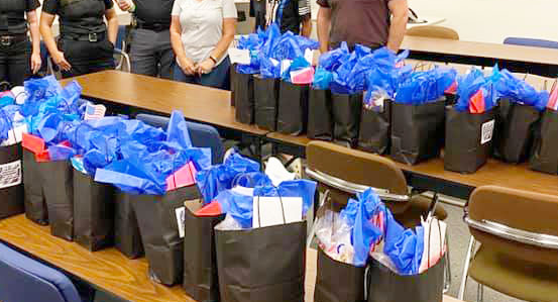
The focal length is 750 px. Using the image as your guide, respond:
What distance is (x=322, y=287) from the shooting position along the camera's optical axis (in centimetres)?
158

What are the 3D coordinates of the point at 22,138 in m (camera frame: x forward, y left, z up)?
(2.19, 0.77, 0.04)

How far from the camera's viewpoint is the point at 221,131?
11.1ft

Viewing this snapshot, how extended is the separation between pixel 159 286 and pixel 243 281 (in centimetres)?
33

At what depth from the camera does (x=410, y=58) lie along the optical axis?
520 centimetres

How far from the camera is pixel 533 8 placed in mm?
6305

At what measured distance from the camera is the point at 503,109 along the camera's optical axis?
278 cm

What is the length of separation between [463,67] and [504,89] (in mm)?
1758

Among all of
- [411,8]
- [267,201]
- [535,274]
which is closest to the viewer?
[267,201]

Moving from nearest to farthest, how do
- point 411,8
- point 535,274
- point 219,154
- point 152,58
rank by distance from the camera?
point 535,274 → point 219,154 → point 152,58 → point 411,8

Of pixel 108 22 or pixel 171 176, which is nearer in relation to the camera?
pixel 171 176

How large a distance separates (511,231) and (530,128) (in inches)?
19.6

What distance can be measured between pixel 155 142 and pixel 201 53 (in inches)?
101

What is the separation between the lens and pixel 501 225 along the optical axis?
2452 mm

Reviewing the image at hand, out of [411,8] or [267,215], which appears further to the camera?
[411,8]

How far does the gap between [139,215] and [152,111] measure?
177 cm

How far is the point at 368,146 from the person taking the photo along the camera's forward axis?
2913 mm

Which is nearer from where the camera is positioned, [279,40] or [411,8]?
[279,40]

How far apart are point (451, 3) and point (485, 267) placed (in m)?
4.52

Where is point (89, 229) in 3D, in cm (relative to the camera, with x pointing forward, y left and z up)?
(203, 52, -22)

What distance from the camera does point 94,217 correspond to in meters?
2.02

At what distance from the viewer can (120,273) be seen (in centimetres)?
194

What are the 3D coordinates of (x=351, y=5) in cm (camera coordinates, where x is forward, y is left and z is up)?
(421, -41, 82)
